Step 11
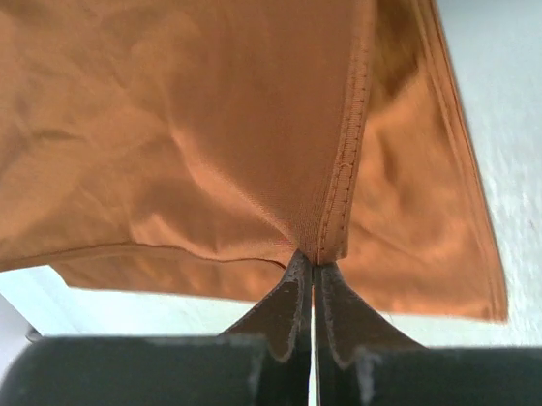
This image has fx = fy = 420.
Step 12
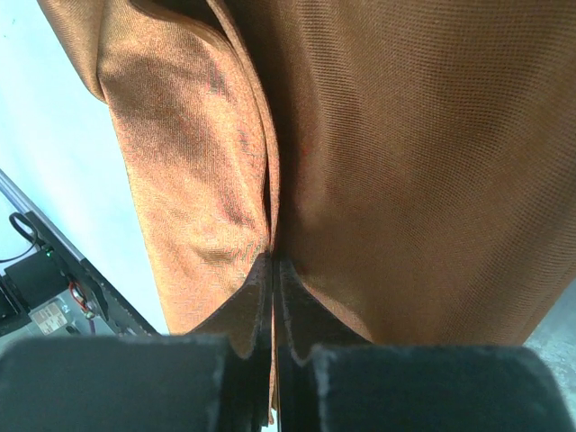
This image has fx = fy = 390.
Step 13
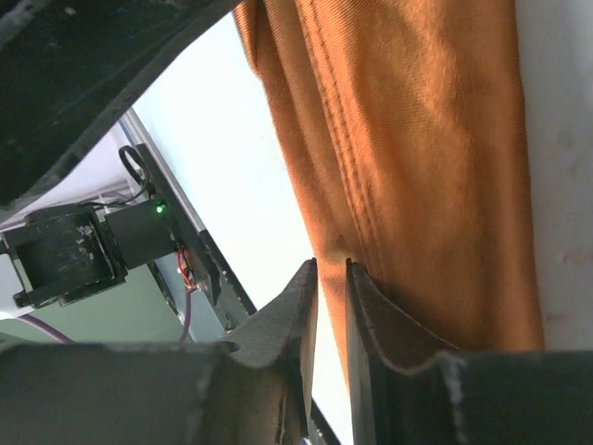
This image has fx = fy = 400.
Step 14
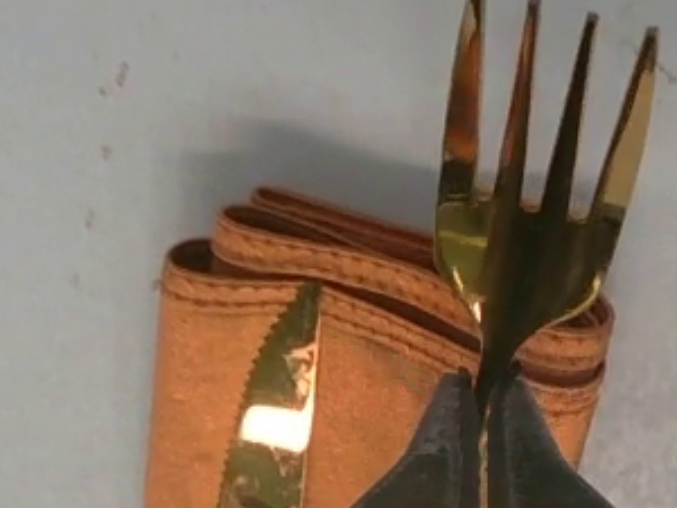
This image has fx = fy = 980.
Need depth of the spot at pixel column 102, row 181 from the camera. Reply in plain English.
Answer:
Maybe 19.9 cm.
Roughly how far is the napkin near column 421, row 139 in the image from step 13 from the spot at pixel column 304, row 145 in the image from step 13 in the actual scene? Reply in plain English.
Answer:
About 5.2 cm apart.
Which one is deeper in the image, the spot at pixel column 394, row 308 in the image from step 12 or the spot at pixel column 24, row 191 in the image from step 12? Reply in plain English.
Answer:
The spot at pixel column 24, row 191 in the image from step 12 is the more distant one.
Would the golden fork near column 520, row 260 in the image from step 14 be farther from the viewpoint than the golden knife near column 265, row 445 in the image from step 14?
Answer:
No.
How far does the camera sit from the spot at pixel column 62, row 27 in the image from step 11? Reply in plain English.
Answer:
I'd say 24.8 cm.
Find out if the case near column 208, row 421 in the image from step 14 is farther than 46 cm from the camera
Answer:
No.
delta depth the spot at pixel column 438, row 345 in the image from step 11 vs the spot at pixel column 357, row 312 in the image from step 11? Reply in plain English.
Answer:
Roughly 17.3 cm.
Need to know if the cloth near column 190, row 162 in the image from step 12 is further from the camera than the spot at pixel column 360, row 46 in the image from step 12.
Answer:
Yes.
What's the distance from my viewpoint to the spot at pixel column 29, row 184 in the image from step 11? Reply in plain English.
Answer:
The camera is 35.3 cm from the spot at pixel column 29, row 184 in the image from step 11.
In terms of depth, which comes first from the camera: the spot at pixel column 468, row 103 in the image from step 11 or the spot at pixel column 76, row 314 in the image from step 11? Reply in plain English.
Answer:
Should be the spot at pixel column 468, row 103 in the image from step 11.
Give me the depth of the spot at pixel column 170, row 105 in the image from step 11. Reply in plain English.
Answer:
Maybe 23.7 cm.
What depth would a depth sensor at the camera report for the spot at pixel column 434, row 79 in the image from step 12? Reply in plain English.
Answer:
Around 7.5 cm.
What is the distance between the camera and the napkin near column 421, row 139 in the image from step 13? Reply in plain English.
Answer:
9.5 cm from the camera.
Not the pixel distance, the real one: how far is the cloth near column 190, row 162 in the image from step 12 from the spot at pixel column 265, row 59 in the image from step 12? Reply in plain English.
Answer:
Just about 5.4 cm.
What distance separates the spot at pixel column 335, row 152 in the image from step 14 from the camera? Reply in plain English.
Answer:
Approximately 18.3 cm.
